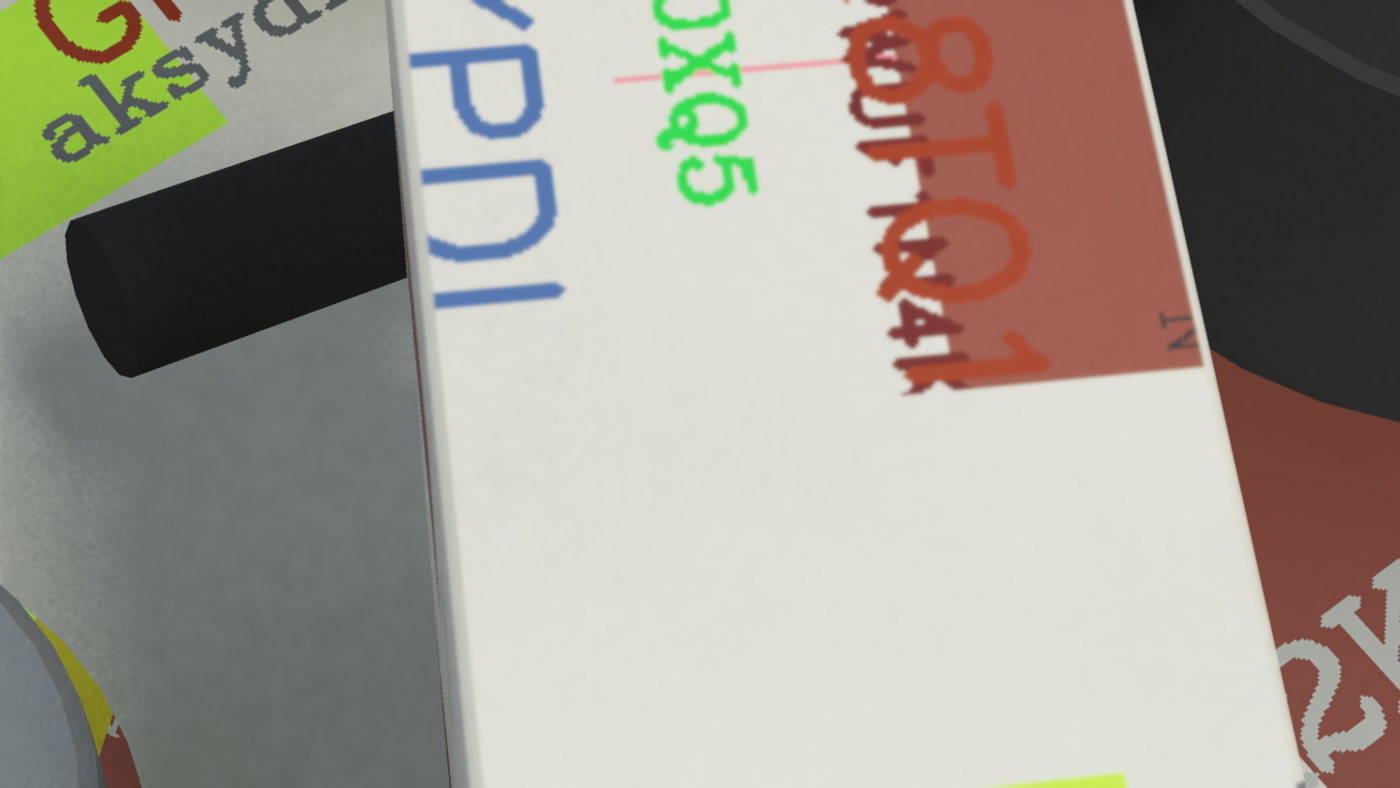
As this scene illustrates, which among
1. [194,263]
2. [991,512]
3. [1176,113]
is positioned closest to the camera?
[991,512]

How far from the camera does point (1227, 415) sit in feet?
1.83

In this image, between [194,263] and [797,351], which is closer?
[797,351]

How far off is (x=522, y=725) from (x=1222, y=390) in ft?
1.20

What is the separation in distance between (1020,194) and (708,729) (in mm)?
45

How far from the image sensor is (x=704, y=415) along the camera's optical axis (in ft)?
0.72

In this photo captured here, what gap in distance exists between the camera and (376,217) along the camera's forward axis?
43.5 centimetres

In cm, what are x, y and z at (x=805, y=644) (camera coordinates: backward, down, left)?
(-21.1, 1.6, -0.7)

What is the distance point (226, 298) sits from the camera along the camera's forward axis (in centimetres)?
42.7

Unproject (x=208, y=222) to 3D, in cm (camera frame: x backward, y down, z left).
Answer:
(-42.6, -2.2, 6.4)

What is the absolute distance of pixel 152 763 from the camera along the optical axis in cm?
52.2

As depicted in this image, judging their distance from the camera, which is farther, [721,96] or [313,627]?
[313,627]

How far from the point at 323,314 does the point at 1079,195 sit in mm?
344

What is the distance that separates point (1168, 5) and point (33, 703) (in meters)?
0.21

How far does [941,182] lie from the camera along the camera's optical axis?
8.96 inches

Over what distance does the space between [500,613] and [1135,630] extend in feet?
0.13

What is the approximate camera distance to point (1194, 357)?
22.2 centimetres

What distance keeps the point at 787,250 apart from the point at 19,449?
0.34 metres

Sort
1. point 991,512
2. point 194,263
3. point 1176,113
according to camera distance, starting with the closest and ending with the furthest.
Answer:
point 991,512
point 194,263
point 1176,113

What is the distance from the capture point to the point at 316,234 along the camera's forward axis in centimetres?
43.1

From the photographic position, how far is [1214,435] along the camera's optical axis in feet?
0.72

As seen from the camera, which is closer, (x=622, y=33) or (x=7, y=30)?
(x=622, y=33)

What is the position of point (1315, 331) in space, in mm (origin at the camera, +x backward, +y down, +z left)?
(-541, -10, -101)
